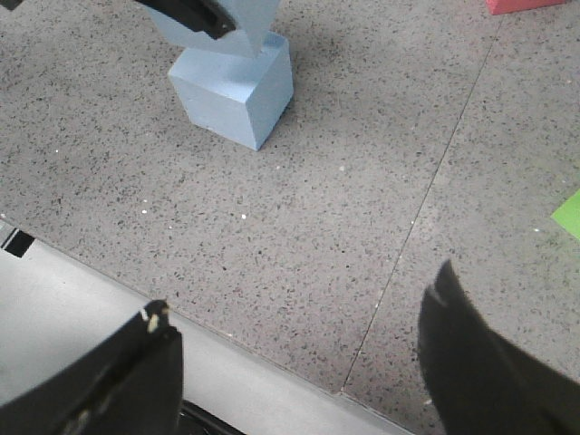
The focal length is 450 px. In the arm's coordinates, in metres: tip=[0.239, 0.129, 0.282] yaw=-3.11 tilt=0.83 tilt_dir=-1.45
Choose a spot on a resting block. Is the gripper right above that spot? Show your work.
Resting block: at (237, 86)
Going straight down, the gripper lands at: (327, 389)
Offset right in the image: about -0.045 m
Offset up in the image: about 0.179 m
Image right, in the arm's axes = (cos(yaw), sin(yaw)) = (cos(-3.11), sin(-3.11)) = (-1.000, -0.032)
Image up, in the arm's axes = (-sin(yaw), cos(yaw)) = (0.032, -1.000)
Move = offset right * image right + offset up * image up = -0.045 * (-1.000, -0.032) + 0.179 * (0.032, -1.000) = (0.051, -0.178) m
Target = tip + move = (0.239, 0.129) + (0.051, -0.178) = (0.290, -0.049) m
Length of the move = sqrt(0.051^2 + (-0.178)^2) = 0.185 m
Lined up (within 0.02 m)? 0.185 >= 0.02, so no
